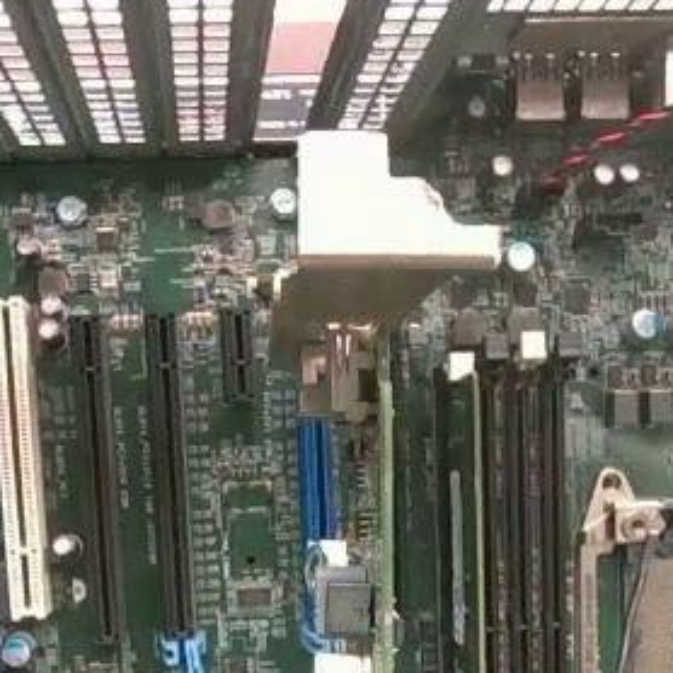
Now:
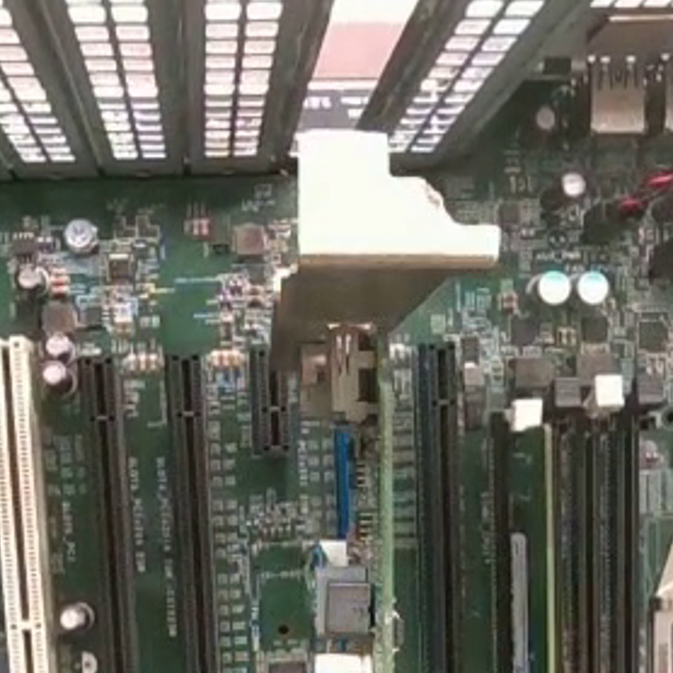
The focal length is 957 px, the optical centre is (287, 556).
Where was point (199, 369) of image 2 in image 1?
[175, 326]
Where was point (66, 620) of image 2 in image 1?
[59, 548]
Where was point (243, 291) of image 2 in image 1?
[214, 260]
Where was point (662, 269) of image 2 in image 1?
[584, 241]
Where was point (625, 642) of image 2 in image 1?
[554, 572]
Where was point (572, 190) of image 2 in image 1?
[501, 170]
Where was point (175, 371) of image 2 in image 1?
[154, 328]
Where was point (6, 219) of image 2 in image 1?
[6, 196]
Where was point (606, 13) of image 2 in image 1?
[521, 16]
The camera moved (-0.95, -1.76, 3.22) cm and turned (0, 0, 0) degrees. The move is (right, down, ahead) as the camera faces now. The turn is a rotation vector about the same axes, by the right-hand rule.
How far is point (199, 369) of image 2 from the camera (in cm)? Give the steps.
Match in image 1: (175, 326)
Lens distortion: small
Corrected for the turn = (175, 326) rotated by (0, 0, 0) degrees = (175, 326)
Shift in y = 326 - 369 = -43 px
Pixels from centre = 326 - 556 = -230 px
Depth = (focal length × move down - pixels from centre × move ahead) / shift = (957 × (-1.76) - (-230) × 3.22) / (-43) = (-1684.32 - (-740.6)) / (-43) = -943.72 / (-43) = 21.9 cm
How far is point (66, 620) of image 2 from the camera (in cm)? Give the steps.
Match in image 1: (59, 548)
Lens distortion: small
Corrected for the turn = (59, 548) rotated by (0, 0, 0) degrees = (59, 548)
Shift in y = 548 - 620 = -72 px
Pixels from centre = 548 - 556 = -8 px
Depth = (focal length × move down - pixels from centre × move ahead) / shift = (957 × (-1.76) - (-8) × 3.22) / (-72) = (-1684.32 - (-25.76)) / (-72) = -1658.56 / (-72) = 23.0 cm
